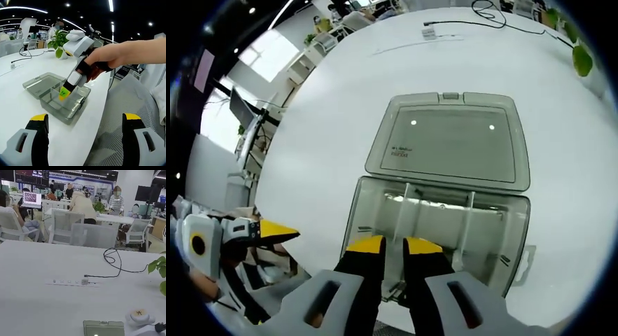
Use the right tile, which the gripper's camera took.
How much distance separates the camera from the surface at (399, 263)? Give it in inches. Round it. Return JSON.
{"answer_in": 6}
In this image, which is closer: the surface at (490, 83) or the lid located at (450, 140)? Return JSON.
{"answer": "lid located at (450, 140)"}
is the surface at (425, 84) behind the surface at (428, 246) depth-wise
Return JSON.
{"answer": true}
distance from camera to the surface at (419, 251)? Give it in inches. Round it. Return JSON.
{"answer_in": 3}
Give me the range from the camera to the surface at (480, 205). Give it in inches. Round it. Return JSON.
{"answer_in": 5}
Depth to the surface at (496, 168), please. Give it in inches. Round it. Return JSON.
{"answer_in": 4}
